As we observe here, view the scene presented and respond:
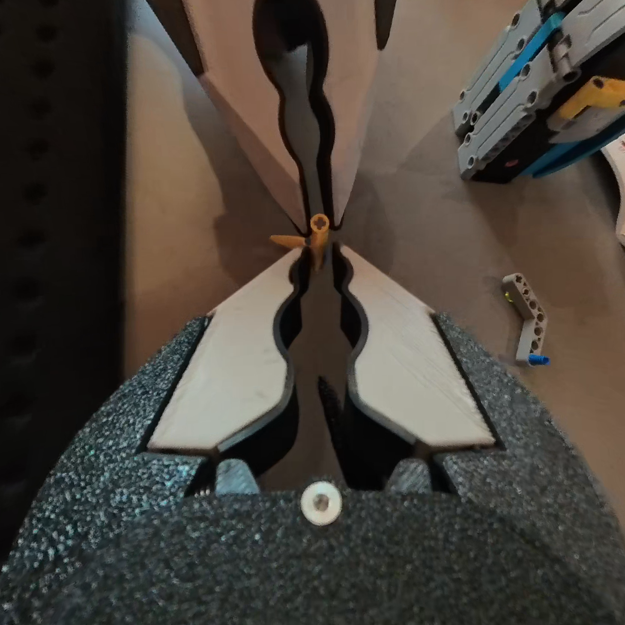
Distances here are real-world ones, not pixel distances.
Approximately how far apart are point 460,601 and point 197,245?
0.542 feet

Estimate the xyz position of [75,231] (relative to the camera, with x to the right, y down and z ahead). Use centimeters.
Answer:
(-10.1, -3.5, 15.0)

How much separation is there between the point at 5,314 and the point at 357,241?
156mm

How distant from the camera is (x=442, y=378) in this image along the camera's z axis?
0.077 m

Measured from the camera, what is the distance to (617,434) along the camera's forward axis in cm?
18.7

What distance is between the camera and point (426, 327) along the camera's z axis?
9.0cm

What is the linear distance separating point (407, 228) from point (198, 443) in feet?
0.540

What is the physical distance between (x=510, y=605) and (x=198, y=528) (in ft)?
0.136

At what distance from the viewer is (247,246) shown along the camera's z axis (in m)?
0.178

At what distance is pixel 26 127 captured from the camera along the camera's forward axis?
152 mm

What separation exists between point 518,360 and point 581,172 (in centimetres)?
14.6

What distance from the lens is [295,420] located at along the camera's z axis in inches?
3.13

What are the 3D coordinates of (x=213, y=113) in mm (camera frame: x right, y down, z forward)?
(-56, -114, 189)

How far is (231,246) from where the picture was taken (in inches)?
6.95

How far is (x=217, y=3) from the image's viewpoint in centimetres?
10.0

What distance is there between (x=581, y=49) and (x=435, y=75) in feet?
0.379

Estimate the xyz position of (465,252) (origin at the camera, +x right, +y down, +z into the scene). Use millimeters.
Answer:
(90, -36, 196)

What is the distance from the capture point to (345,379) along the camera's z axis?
17.3 cm
